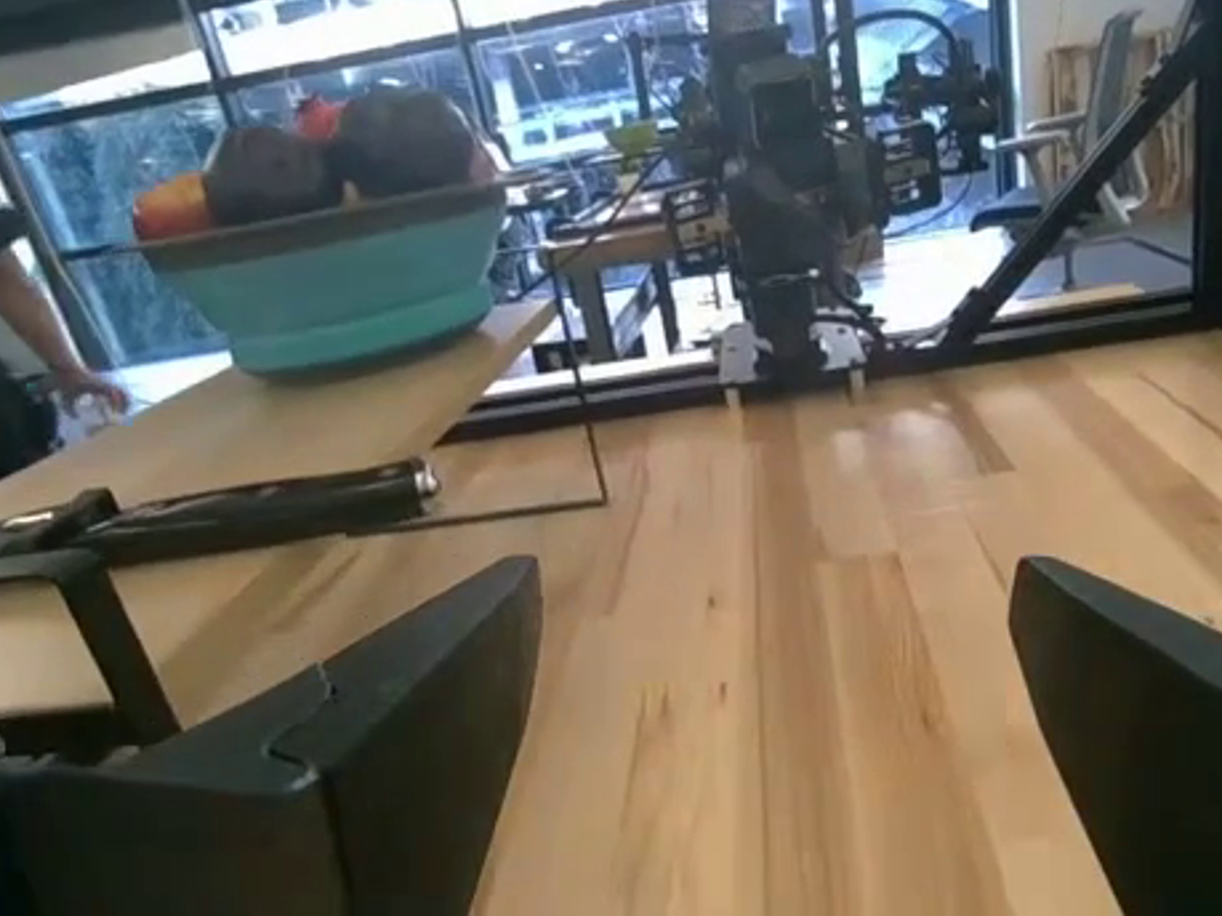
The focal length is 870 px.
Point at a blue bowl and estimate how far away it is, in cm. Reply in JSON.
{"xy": [331, 288], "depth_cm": 41.2}
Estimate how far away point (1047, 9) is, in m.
3.571
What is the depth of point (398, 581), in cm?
54.9
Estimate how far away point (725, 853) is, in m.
0.306
